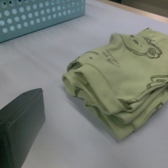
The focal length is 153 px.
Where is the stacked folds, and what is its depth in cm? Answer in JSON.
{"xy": [133, 84], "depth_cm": 19.1}
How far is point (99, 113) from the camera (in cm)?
18.3
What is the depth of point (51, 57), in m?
0.28
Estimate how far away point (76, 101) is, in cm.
20.8
